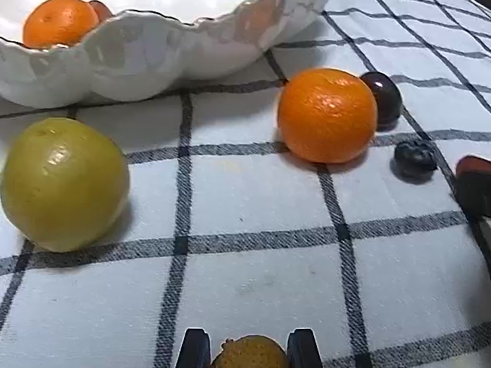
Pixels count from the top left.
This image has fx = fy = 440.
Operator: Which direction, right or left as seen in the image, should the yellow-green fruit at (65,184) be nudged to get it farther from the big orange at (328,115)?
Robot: Left
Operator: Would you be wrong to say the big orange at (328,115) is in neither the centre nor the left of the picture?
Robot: No
